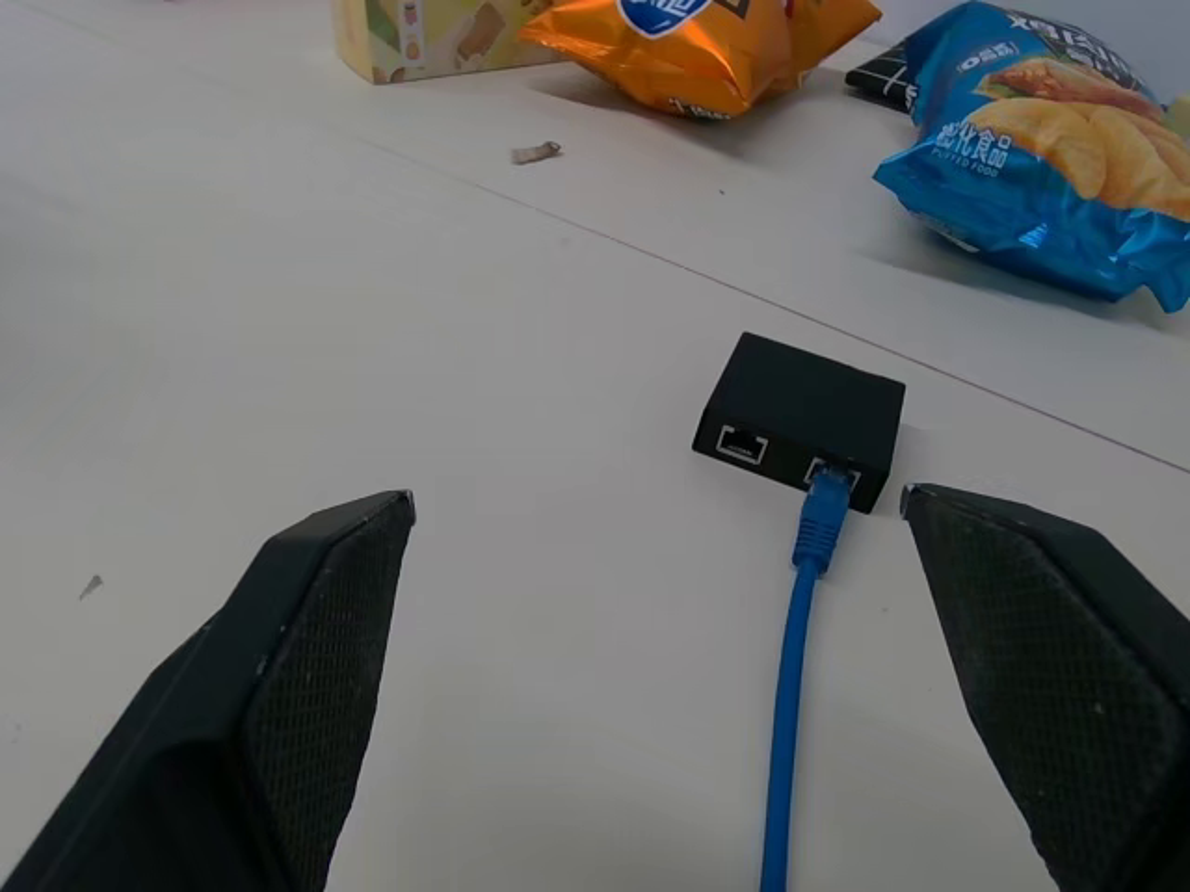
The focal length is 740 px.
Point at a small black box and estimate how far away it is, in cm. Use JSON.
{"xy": [791, 409], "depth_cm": 22.2}
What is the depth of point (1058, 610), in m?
0.07
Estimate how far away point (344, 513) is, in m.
0.09
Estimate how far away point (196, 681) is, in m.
0.06
